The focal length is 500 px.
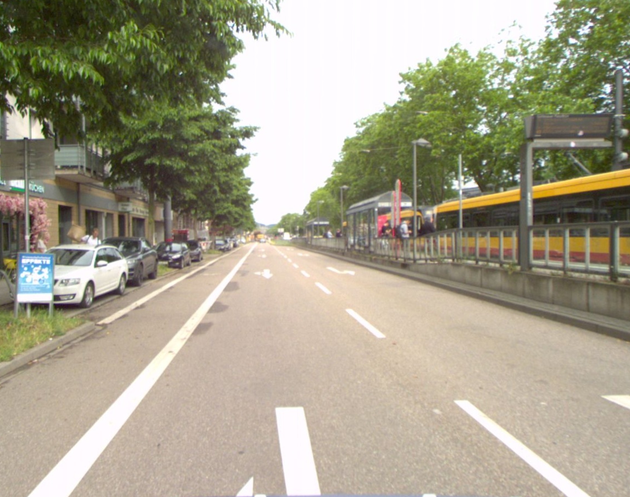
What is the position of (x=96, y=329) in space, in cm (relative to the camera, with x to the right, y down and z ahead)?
(-437, 160, 943)

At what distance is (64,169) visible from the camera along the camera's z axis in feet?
66.3

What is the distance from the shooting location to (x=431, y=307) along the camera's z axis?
1143cm

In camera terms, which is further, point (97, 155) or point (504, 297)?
point (97, 155)

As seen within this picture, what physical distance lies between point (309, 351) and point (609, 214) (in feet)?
46.4

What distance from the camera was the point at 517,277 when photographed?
10.9m

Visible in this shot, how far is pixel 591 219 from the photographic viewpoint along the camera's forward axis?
72.2 ft

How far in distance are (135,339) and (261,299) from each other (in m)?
5.20

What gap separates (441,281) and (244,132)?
491 inches

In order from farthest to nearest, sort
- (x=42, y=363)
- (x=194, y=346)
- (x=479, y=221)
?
(x=479, y=221), (x=194, y=346), (x=42, y=363)

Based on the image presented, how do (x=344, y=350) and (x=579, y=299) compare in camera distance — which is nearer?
(x=344, y=350)

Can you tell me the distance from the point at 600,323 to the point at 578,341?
835 mm

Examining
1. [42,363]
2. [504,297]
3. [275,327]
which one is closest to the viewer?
[42,363]

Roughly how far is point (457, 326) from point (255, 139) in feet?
56.3

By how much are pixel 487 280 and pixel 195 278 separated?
12.3 meters

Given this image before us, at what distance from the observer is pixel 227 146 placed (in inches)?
831

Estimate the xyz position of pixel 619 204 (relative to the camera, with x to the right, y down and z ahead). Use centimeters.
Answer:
(1132, -166, 2048)

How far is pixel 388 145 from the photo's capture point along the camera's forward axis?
58661 mm

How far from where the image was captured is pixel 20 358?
6.47m

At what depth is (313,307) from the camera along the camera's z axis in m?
11.7

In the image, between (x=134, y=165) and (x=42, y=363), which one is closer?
(x=42, y=363)

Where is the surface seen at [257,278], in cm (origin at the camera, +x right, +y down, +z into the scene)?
(-254, 121, 2026)

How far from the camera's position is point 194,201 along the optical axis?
37673 mm
